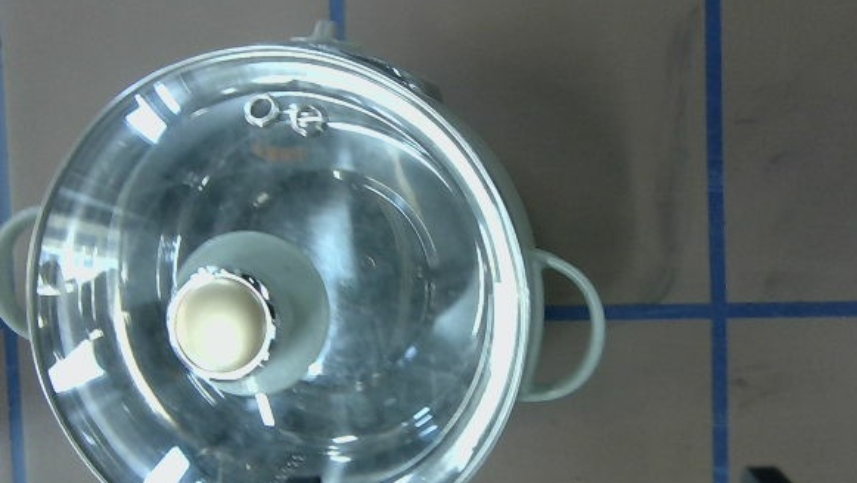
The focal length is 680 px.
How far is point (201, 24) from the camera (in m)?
0.455
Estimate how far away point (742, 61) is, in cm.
43.0
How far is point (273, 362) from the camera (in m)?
0.268
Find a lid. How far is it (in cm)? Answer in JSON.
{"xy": [280, 278], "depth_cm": 27.9}
